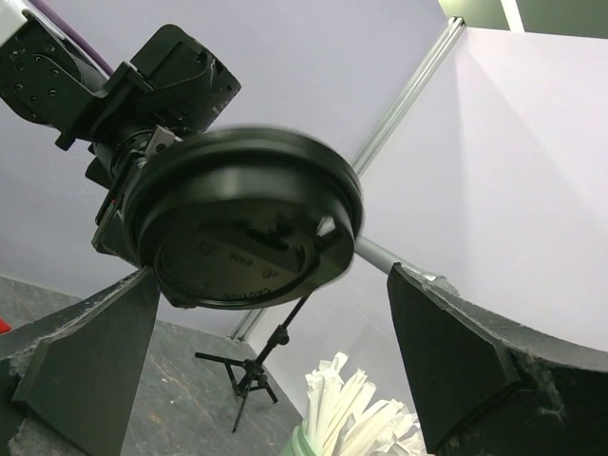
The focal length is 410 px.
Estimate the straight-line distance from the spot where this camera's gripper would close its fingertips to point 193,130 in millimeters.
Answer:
191

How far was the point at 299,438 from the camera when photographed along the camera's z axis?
0.44 meters

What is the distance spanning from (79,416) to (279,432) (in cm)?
71.5

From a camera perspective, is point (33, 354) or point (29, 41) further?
point (29, 41)

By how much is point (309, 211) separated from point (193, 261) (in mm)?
47

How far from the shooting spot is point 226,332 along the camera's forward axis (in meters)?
1.03

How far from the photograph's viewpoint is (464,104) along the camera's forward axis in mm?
909

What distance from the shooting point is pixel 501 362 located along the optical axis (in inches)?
3.07

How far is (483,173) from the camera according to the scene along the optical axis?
0.83 metres

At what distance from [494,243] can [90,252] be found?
0.75m

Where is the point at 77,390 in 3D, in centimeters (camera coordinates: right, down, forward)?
(-5.0, 3.6, 8.6)

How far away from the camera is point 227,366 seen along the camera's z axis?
0.76 metres

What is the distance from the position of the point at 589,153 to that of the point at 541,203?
0.11 m

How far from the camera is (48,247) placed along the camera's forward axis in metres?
0.71

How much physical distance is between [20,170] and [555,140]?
3.020 ft

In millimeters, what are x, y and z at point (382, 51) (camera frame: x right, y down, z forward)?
(174, -397, 937)

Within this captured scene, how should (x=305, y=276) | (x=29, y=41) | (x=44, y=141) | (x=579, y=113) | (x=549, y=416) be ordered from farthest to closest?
1. (x=579, y=113)
2. (x=44, y=141)
3. (x=29, y=41)
4. (x=305, y=276)
5. (x=549, y=416)

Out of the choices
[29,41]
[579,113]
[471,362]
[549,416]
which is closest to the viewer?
[549,416]

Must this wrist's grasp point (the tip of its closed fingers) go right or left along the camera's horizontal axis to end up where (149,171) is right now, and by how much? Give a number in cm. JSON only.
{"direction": "left", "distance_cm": 3.5}

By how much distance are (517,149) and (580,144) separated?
0.10 m

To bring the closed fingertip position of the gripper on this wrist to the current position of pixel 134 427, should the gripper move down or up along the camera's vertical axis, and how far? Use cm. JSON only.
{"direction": "down", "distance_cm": 23.7}

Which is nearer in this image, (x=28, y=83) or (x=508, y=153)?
(x=28, y=83)

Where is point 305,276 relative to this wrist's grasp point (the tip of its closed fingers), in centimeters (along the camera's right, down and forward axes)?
(1.2, 0.1, 0.7)

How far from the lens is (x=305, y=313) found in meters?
0.97

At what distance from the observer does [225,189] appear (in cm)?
11.6

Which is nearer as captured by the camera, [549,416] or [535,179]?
[549,416]

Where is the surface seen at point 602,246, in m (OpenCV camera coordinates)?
(0.463, 0.029, 0.667)
